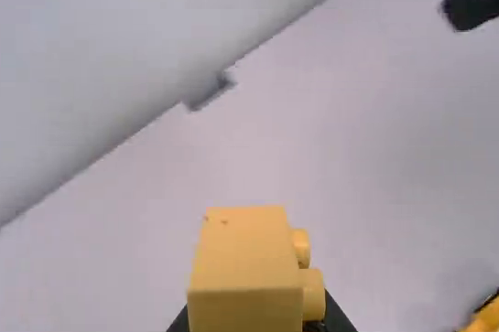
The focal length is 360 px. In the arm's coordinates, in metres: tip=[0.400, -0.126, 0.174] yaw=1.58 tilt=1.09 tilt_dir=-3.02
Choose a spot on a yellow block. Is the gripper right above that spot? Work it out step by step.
Yellow block: at (245, 290)
Where the gripper would land: (259, 303)
Offset right in the image ≈ 0.007 m, after correcting for the viewing angle (in raw pixels, the point is left of the landing spot)
Offset up in the image ≈ -0.010 m, after correcting for the viewing angle (in raw pixels, the point is above the landing spot)
Image right, in the arm's axes = (cos(yaw), sin(yaw)) = (cos(1.58), sin(1.58)) = (-0.009, 1.000)
Image up, in the arm's axes = (-sin(yaw), cos(yaw)) = (-1.000, -0.009)
Move = offset right * image right + offset up * image up = 0.007 * (-0.009, 1.000) + (-0.010) * (-1.000, -0.009) = (0.010, 0.007) m
Target = tip + move = (0.400, -0.126) + (0.010, 0.007) = (0.410, -0.119) m
Length of the move = sqrt(0.010^2 + 0.007^2) = 0.012 m
Lined up (within 0.02 m)? 0.012 < 0.02, so yes
